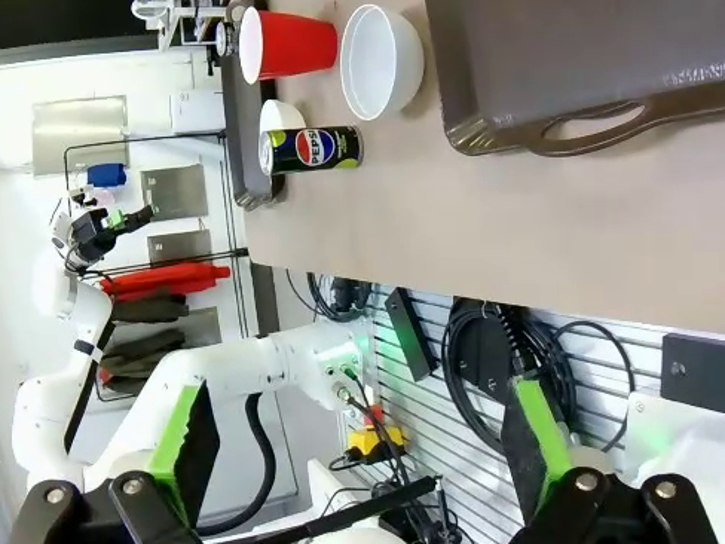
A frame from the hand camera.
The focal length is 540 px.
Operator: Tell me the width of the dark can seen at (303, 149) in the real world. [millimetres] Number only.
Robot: 48
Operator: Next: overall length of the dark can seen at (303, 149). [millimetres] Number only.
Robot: 120
